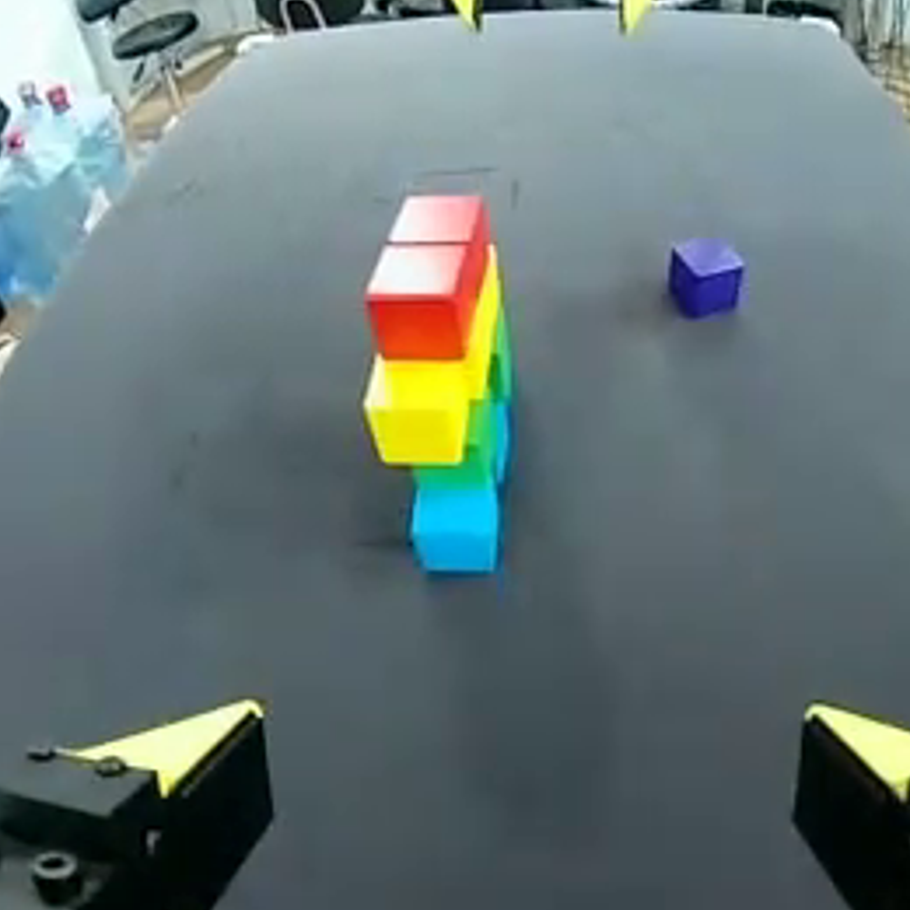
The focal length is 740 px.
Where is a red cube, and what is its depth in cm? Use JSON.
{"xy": [421, 292], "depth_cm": 23.8}
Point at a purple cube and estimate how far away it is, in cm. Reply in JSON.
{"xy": [701, 267], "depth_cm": 37.5}
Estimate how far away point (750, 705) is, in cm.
26.2
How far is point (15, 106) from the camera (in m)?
1.73
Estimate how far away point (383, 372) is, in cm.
25.5
